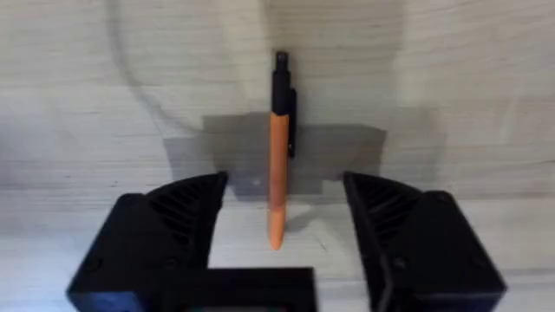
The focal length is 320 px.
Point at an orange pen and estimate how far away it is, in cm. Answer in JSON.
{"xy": [284, 94], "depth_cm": 16.7}
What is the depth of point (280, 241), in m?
0.23
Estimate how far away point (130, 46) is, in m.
0.16
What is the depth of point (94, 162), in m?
0.20
